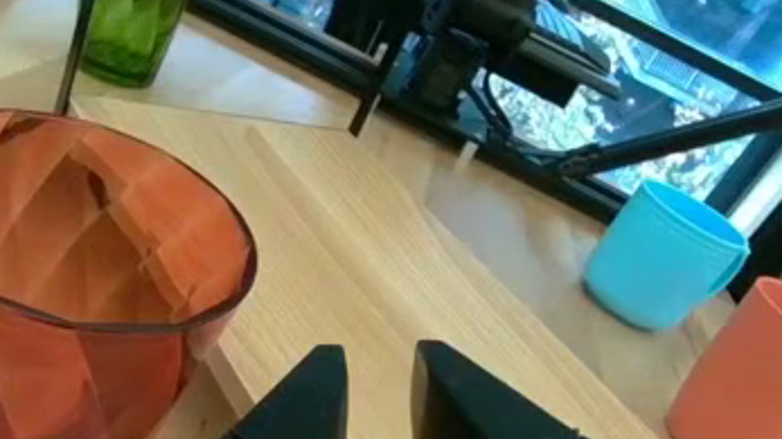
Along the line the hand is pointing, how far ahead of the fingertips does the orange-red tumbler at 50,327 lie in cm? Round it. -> around 2cm
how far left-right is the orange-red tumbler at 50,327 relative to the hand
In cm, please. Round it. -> left 6cm
